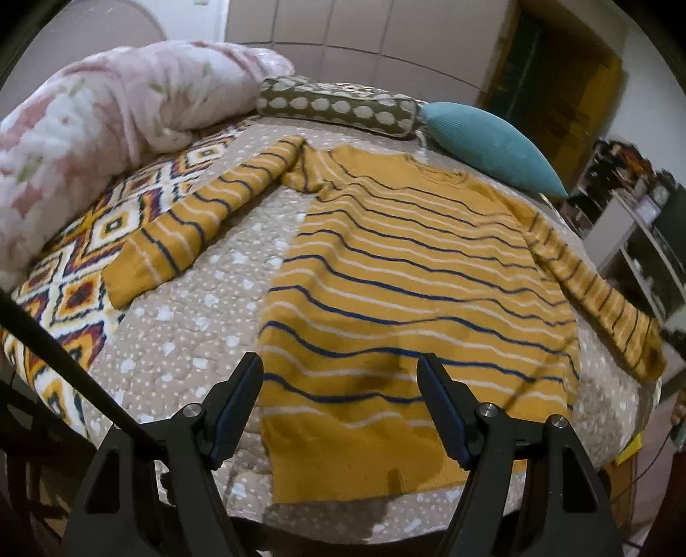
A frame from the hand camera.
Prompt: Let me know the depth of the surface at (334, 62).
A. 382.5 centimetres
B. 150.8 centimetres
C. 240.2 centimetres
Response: B. 150.8 centimetres

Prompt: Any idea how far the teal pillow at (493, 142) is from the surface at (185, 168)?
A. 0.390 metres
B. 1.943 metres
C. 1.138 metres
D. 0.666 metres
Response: D. 0.666 metres

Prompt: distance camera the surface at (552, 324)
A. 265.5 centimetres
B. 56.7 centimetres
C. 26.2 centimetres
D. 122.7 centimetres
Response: C. 26.2 centimetres

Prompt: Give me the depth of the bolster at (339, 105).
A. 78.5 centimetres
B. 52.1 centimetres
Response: B. 52.1 centimetres

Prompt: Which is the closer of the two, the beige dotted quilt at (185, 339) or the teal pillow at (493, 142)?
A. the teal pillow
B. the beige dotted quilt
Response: B. the beige dotted quilt

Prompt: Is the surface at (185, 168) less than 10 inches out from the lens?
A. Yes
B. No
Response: B. No

